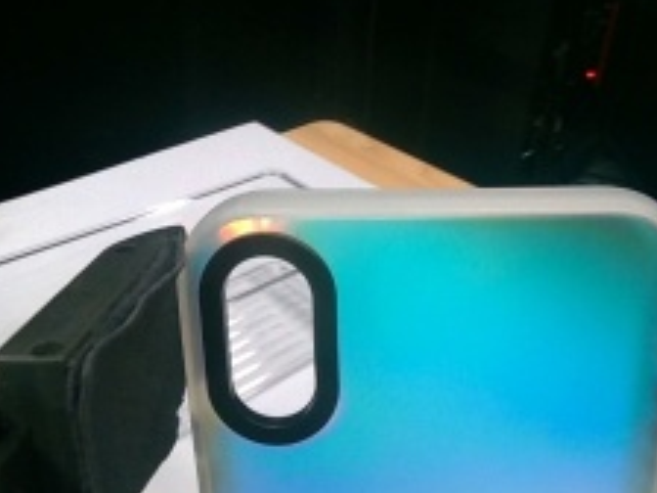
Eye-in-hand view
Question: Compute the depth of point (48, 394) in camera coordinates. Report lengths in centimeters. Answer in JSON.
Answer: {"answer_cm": 6.1}

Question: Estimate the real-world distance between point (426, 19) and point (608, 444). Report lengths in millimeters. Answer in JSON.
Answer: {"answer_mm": 1533}

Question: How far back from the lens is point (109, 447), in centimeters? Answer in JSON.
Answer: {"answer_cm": 6.8}

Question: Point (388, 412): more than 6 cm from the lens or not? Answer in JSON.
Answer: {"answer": true}

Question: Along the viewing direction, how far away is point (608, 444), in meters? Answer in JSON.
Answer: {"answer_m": 0.087}

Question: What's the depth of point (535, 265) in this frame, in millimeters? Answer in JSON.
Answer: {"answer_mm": 79}

